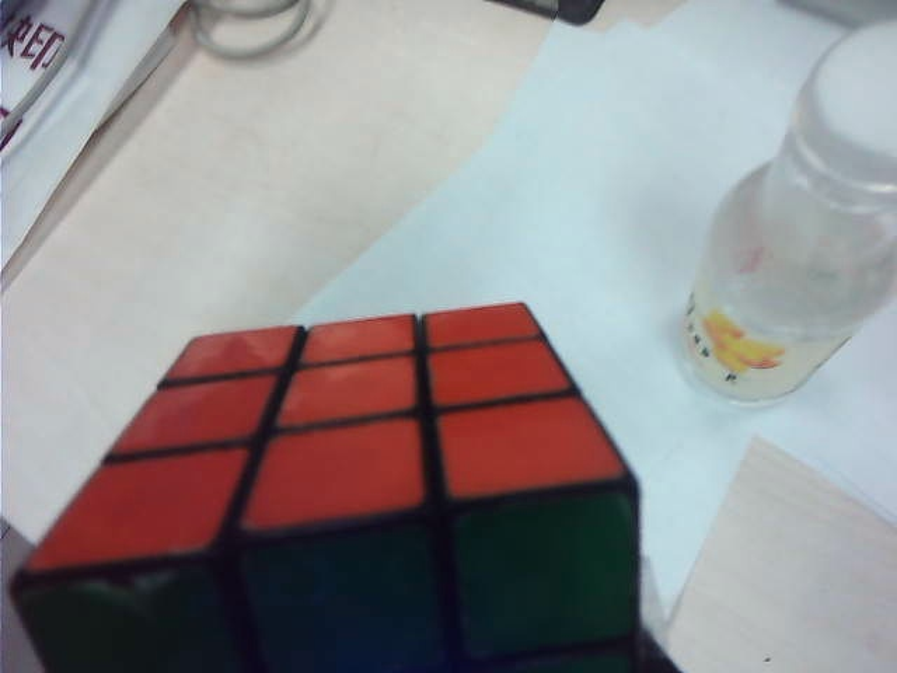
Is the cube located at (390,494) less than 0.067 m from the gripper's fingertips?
yes
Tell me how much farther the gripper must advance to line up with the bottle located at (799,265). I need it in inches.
around 4.7 in
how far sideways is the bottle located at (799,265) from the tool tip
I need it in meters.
right by 0.112 m
